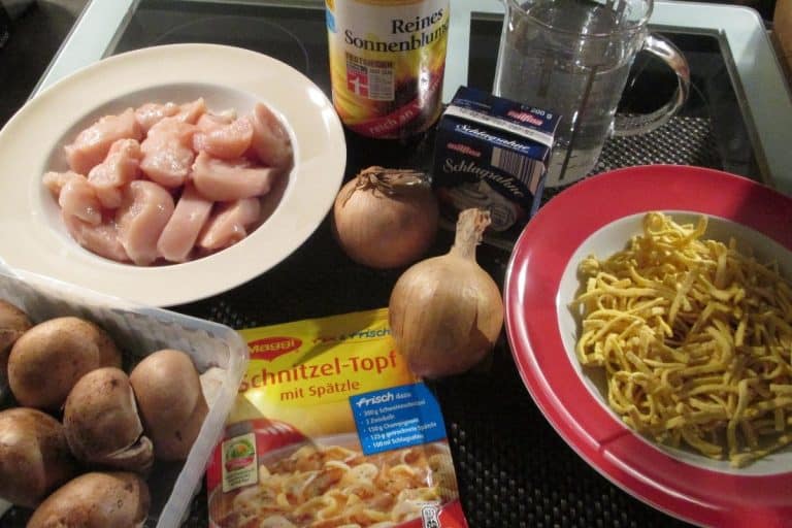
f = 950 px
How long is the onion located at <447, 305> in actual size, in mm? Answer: roughly 103 mm
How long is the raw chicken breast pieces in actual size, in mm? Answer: roughly 158 mm
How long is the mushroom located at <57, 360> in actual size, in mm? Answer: roughly 60 mm
